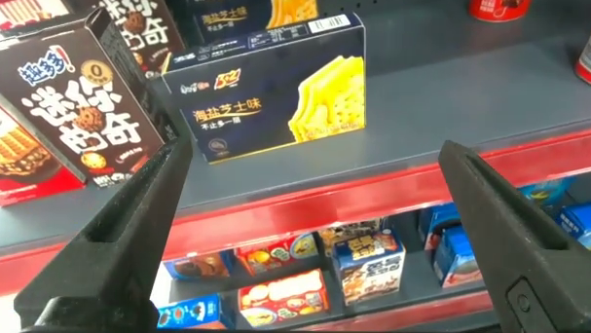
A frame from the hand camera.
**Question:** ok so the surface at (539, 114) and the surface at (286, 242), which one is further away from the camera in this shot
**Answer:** the surface at (286, 242)

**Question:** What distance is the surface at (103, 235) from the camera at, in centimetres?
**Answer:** ~8.1 centimeters

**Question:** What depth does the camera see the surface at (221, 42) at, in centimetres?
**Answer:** ~26.6 centimeters

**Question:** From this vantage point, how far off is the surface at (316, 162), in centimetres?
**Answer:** ~29.9 centimeters

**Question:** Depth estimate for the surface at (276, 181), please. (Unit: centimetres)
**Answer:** ~29.3 centimeters

